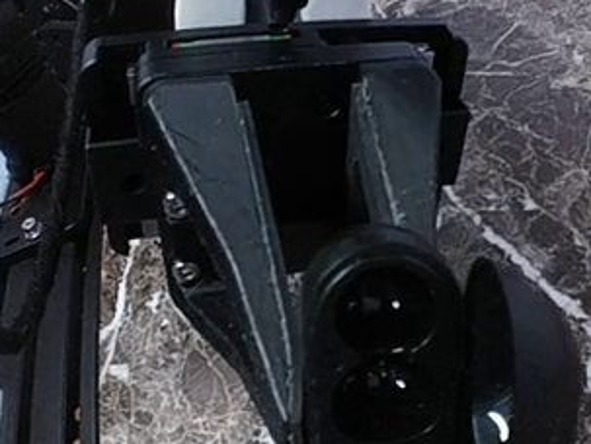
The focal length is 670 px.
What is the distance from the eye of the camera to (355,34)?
170mm

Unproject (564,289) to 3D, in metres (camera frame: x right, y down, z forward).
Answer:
(0.109, 0.028, 0.255)

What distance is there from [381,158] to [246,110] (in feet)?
0.098

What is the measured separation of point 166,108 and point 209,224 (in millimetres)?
30

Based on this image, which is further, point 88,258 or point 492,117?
point 88,258

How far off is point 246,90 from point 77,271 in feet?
0.826

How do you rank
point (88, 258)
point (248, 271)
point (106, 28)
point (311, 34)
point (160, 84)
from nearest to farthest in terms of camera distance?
point (248, 271) < point (160, 84) < point (311, 34) < point (106, 28) < point (88, 258)

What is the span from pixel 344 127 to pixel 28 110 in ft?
1.034

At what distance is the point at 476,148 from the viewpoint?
1.083ft

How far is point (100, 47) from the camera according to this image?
0.157 m

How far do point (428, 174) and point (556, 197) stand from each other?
0.590 feet

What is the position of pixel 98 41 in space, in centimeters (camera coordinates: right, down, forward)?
(-5.0, -4.5, 16.0)

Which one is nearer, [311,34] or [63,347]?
[311,34]

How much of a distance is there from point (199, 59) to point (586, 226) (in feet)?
0.644

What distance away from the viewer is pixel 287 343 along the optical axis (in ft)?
0.375

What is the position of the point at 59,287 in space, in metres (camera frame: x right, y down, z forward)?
(-0.134, 0.037, 0.362)

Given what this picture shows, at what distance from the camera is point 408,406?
0.323ft

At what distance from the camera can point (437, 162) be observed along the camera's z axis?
13.9cm

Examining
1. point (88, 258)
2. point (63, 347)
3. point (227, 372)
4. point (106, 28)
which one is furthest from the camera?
point (88, 258)

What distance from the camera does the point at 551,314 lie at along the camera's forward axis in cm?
8.3

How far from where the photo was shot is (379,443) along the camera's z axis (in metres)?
0.099

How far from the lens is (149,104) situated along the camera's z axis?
141 mm

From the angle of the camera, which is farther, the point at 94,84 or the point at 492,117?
the point at 492,117
